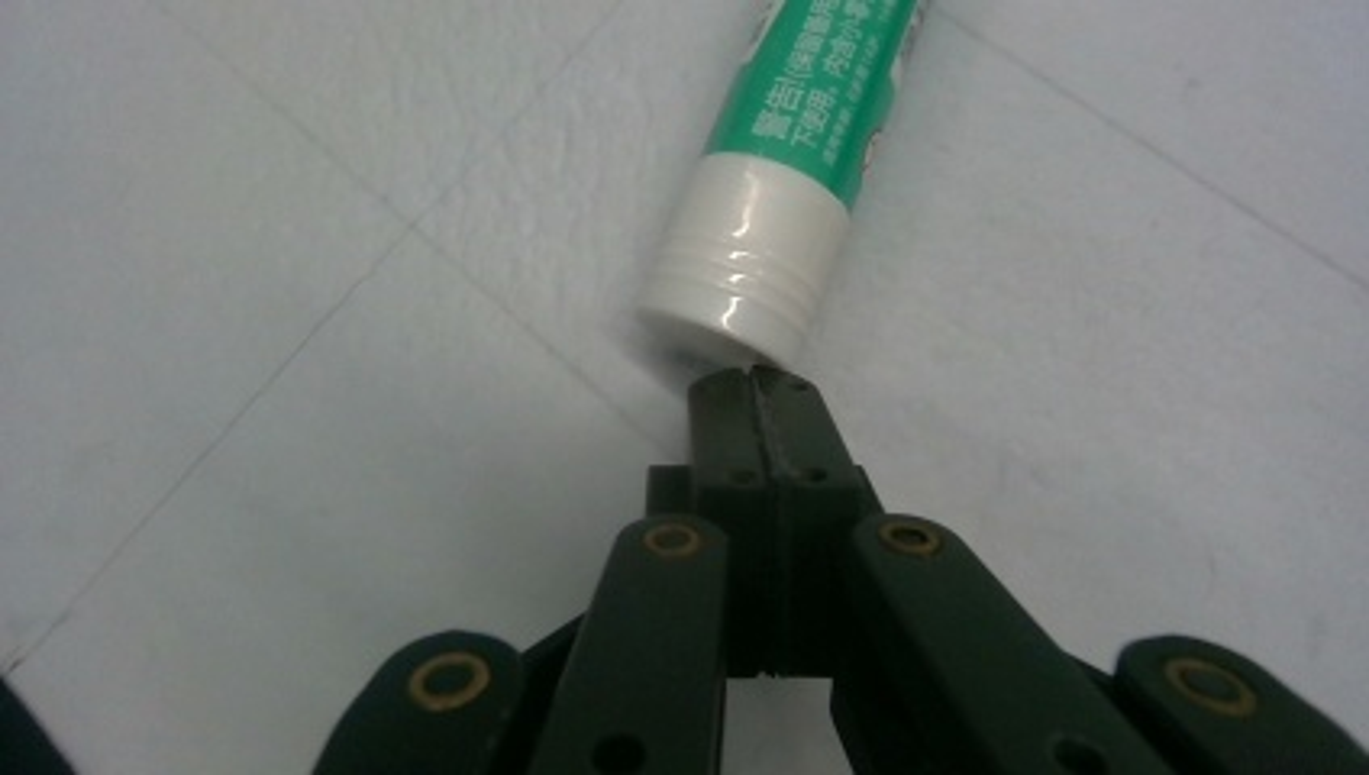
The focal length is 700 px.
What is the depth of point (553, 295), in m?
0.125
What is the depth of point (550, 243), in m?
0.127
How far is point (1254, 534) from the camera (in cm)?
10.6
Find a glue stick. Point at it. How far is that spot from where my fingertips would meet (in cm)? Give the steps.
Where the fingertips would meet: at (738, 427), depth ≈ 11.2 cm
Glue stick: at (763, 217), depth ≈ 10.9 cm
Ahead = object depth − fingertip depth = 10.9 − 11.2 = -0.3 cm
Right of the fingertips ≈ 0.4 cm
Down from the fingertips ≈ -3.3 cm
Total distance = √(ahead² + right² + down²) = √((-0.3)² + 0.4² + (-3.3)²) = 3.3 cm
